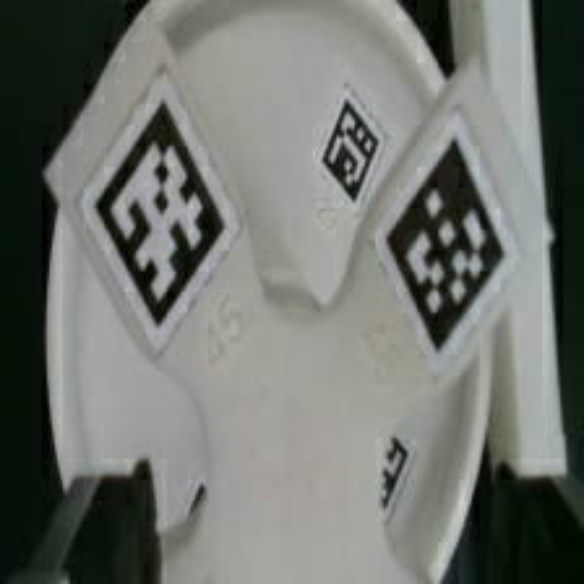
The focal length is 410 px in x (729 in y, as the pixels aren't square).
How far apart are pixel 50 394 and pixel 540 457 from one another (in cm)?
22.2

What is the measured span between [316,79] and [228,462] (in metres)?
0.132

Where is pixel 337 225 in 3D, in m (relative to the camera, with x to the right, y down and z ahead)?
(0.021, -0.017, 0.203)

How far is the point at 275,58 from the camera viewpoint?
19.5 centimetres

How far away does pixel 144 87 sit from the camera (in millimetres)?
86

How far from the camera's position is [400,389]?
0.097 metres

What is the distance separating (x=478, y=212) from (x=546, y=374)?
123mm

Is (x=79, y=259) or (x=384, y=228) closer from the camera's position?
(x=384, y=228)

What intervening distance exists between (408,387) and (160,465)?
14.3 cm

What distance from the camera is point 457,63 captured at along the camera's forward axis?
0.673ft

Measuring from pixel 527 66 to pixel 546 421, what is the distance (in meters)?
0.091

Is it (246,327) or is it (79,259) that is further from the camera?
(79,259)

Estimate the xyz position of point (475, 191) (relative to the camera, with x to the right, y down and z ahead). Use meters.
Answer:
(0.041, -0.012, 0.094)

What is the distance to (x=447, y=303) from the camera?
95mm

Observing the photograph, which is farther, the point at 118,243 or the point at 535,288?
the point at 535,288

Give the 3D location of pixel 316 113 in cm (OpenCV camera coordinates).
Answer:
(1.0, -4.7, 19.9)

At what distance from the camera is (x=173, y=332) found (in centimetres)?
9.1

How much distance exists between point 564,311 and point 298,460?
190 millimetres

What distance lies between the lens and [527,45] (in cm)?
18.0

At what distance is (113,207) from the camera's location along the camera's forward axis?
0.088 m

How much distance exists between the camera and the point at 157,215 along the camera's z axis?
0.089m
